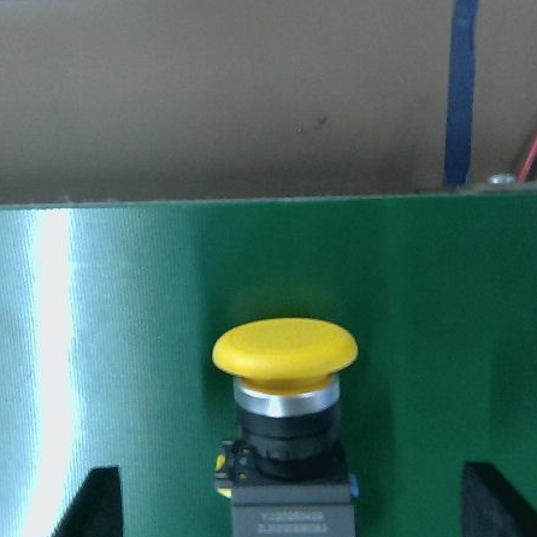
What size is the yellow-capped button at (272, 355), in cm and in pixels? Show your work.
Real size ≈ 4.1 cm
Edges: (213, 355), (356, 355)
Apparent size = 356 − 213 = 143 px
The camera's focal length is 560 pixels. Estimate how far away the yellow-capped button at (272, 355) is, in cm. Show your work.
Distance = focal length × real size / apparent size = 560 × 4.1 / 143 = 16.1 cm
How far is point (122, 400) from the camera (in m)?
0.182
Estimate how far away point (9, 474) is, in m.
0.188
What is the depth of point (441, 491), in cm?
17.7
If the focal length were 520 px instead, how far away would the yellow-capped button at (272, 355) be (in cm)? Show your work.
Distance = focal length × real size / apparent size = 520 × 4.1 / 143 = 14.9 cm
